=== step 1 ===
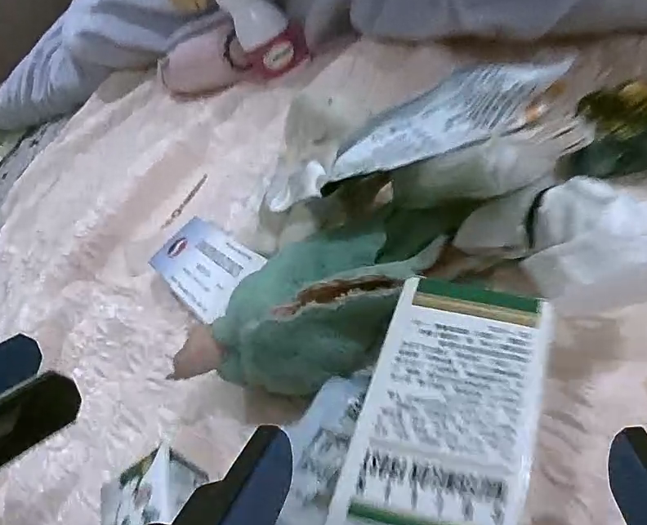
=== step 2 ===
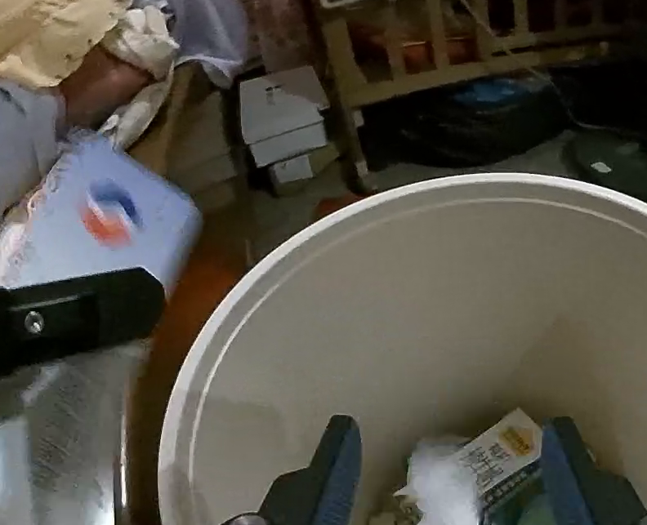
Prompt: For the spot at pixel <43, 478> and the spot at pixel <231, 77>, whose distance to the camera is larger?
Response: The spot at pixel <231, 77>

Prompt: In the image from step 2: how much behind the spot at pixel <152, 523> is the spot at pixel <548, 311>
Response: About 4.0 inches

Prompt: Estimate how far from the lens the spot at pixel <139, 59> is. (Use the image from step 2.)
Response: About 18.5 inches

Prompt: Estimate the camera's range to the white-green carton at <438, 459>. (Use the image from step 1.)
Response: About 4.9 inches

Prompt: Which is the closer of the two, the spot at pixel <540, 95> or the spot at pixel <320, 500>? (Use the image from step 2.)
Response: The spot at pixel <320, 500>

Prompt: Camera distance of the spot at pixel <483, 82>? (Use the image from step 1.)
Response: About 8.4 inches

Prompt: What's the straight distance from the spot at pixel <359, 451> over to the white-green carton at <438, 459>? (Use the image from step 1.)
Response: About 0.9 inches

